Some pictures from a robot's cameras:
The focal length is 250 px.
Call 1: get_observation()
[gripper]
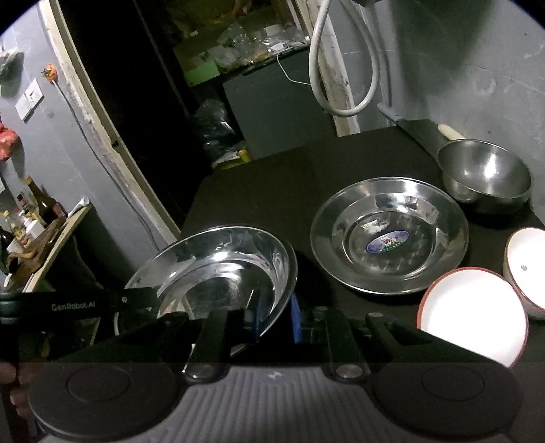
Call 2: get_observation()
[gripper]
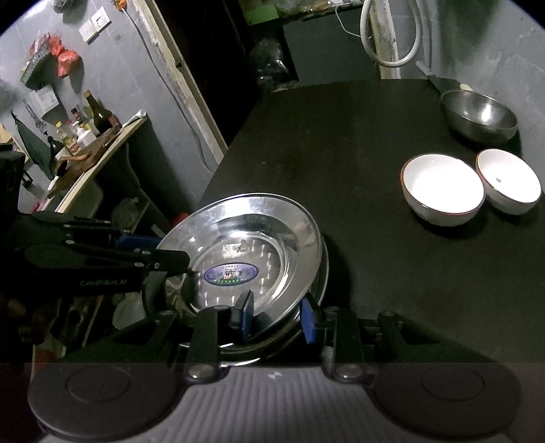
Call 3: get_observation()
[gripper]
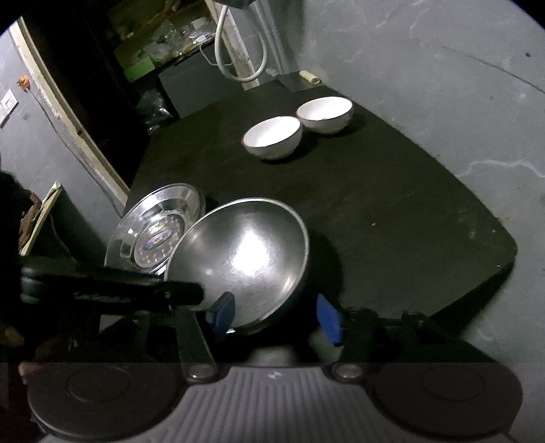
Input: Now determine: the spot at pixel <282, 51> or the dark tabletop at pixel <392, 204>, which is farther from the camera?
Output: The spot at pixel <282, 51>.
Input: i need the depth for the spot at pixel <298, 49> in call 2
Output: Approx. 90.9cm.
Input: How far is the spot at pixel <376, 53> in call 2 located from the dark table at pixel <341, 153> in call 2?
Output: Approx. 61.7cm.
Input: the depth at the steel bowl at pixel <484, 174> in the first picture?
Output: Approx. 21.6cm.
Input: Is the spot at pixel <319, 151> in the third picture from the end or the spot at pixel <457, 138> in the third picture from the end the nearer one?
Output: The spot at pixel <457, 138> in the third picture from the end.
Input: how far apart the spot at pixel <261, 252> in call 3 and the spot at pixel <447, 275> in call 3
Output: Approx. 16.1cm.
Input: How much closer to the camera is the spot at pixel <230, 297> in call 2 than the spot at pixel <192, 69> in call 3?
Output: 82.5cm.
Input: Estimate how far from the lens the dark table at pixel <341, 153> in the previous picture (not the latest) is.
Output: Approx. 31.9cm.
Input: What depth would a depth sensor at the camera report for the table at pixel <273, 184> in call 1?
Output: Approx. 39.2cm.
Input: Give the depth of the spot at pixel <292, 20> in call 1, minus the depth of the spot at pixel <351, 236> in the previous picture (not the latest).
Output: 101.7cm.
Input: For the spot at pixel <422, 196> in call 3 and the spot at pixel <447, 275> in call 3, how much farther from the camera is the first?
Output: Approx. 5.8cm.
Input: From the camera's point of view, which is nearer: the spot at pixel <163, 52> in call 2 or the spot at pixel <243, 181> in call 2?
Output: The spot at pixel <243, 181> in call 2.
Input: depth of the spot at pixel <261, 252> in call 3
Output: Approx. 20.7cm.
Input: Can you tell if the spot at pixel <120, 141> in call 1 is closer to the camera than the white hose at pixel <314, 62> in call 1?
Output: No.
